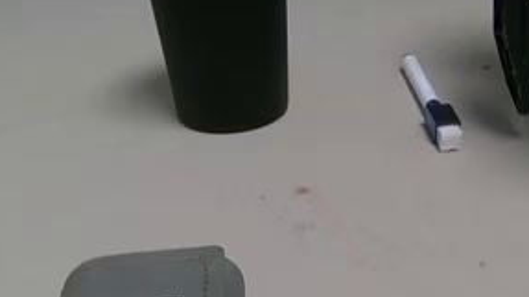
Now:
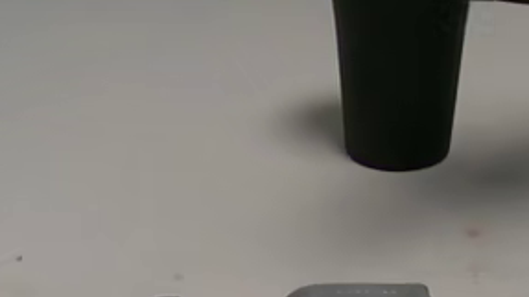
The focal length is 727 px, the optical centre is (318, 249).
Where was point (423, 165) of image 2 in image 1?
[257, 124]
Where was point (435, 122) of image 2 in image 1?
[265, 77]
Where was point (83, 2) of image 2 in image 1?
out of view
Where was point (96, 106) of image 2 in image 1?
out of view
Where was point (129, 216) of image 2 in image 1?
out of view
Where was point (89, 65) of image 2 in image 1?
out of view
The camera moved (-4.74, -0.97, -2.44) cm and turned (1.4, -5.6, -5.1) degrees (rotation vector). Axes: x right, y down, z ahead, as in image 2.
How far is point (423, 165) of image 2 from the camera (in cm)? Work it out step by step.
In image 1: (257, 124)
Lens distortion: small
With the camera's turn undone = (257, 124) rotated by (-1.4, 5.6, 5.1) degrees = (339, 141)
Parallax in x = 339 − 423 = -84 px
Pixels from centre = 339 − 318 = 21 px
Depth = (focal length × move right − pixels from centre × move ahead) / parallax = (727 × (-4.74) − 21 × (-2.44)) / (-84) = (-3445.98 − (-51.24)) / (-84) = -3394.74 / (-84) = 40.4 cm
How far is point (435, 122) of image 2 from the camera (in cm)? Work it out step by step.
In image 1: (265, 77)
Lens distortion: small
With the camera's turn undone = (265, 77) rotated by (-1.4, 5.6, 5.1) degrees = (351, 95)
Parallax in x = 351 − 435 = -84 px
Pixels from centre = 351 − 318 = 33 px
Depth = (focal length × move right − pixels from centre × move ahead) / parallax = (727 × (-4.74) − 33 × (-2.44)) / (-84) = (-3445.98 − (-80.52)) / (-84) = -3365.46 / (-84) = 40.1 cm
